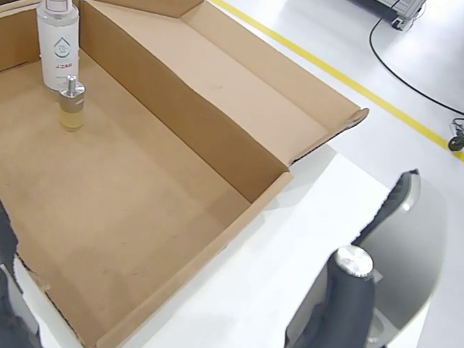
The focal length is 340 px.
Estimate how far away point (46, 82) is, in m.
0.392
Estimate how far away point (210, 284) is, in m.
0.299
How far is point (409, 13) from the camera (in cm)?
238.4
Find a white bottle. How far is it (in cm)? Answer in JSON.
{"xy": [58, 16], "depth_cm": 32.5}
